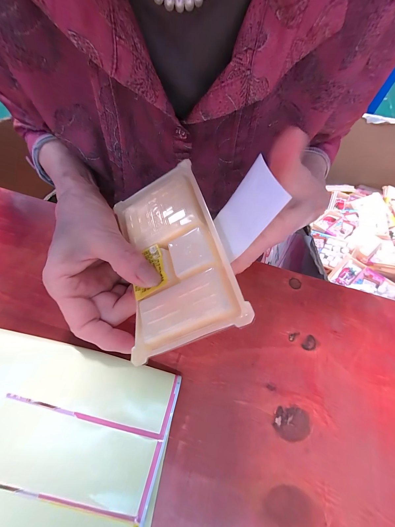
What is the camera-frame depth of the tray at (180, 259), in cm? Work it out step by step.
Opposite edges: (131, 196), (193, 342)
Physical span across the line of sight: about 11.8 cm
Apparent span = sqrt((193 - 131)^2 + (342 - 196)^2) = 159 px
Focal length: about 210 px
Distance from the camera = focal length * physical span / apparent span = 210 * 11.8 / 159 = 15.6 cm
